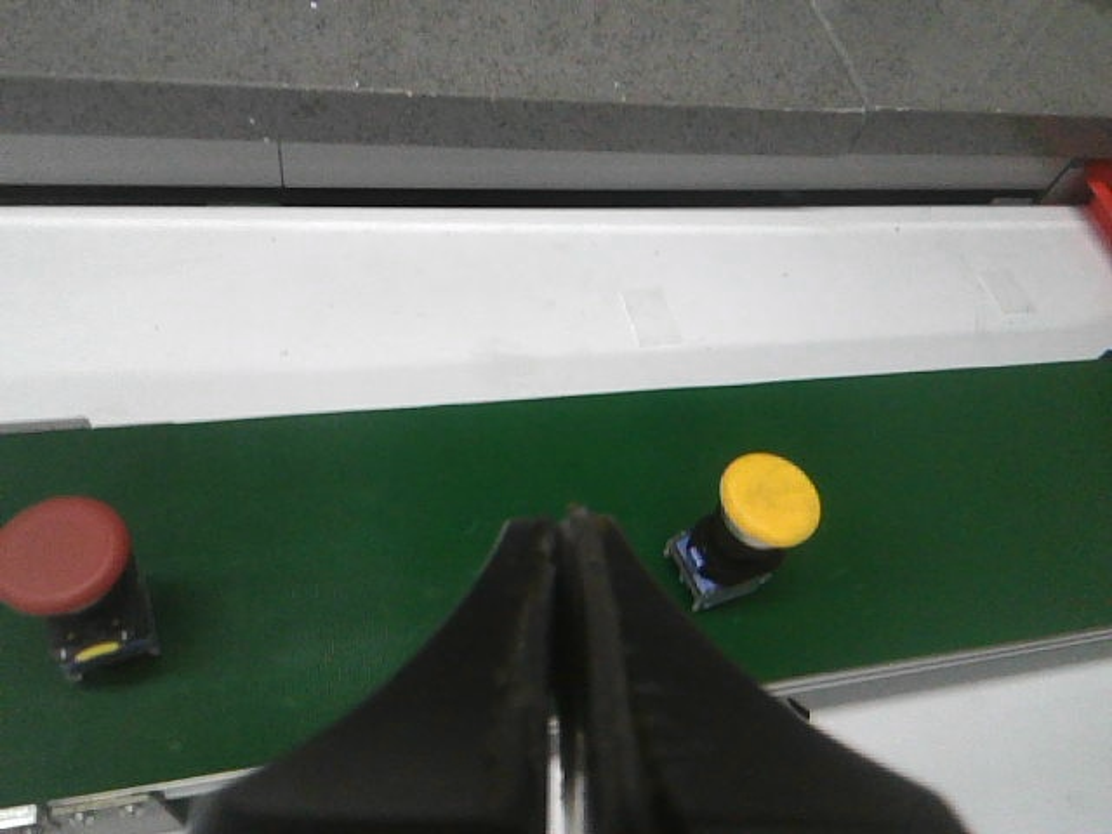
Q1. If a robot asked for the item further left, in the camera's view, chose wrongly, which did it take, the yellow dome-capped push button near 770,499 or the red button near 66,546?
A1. the yellow dome-capped push button

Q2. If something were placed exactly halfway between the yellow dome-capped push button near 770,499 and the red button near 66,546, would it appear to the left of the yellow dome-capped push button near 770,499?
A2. yes

